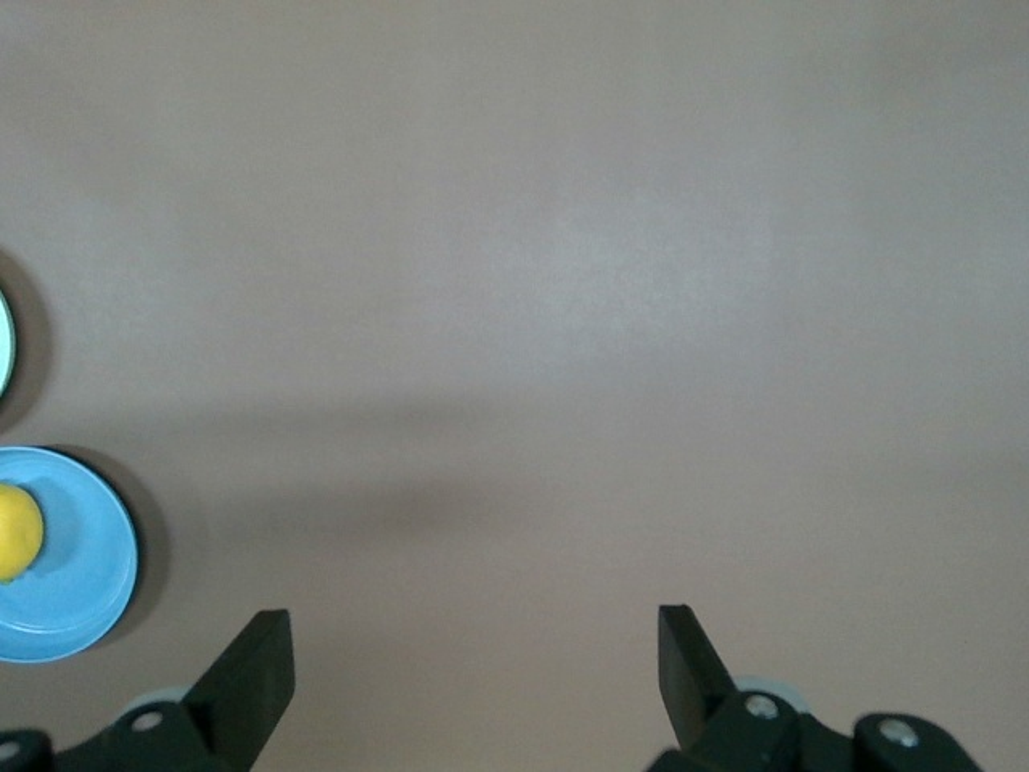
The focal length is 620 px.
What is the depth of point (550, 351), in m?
0.570
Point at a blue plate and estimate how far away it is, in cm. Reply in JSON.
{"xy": [81, 597], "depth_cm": 57.9}
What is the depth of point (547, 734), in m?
0.606
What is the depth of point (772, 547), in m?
0.589
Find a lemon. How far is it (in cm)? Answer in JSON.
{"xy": [13, 533], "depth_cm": 53.9}
